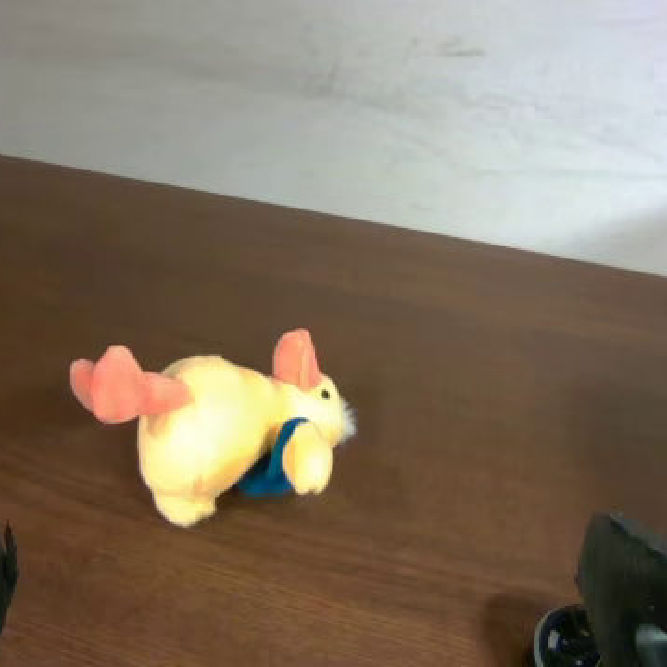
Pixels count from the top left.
> Judging by the picture, is the gripper right of the yellow plush toy near (243, 428) or left of it?
Right.
> Would the fingers be to the left of the small black wheel near (560, 627) in this picture? (yes/no)
Yes.
> With this view, which vertical direction should the gripper go to avoid bumping into the small black wheel near (560, 627)?
Up.
